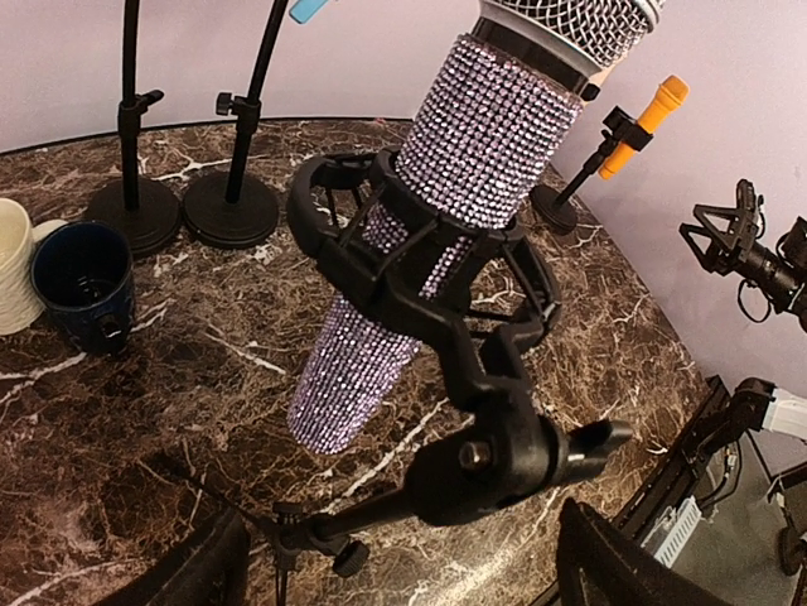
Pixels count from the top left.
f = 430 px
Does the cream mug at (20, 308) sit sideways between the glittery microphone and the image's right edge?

no

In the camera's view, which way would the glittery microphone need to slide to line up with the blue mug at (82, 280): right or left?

left

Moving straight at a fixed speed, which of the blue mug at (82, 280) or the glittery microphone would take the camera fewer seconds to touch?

the glittery microphone

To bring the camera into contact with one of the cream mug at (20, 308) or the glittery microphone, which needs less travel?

the glittery microphone

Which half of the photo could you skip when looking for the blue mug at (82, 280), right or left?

right

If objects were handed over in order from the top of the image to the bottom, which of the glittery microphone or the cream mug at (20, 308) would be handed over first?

the glittery microphone

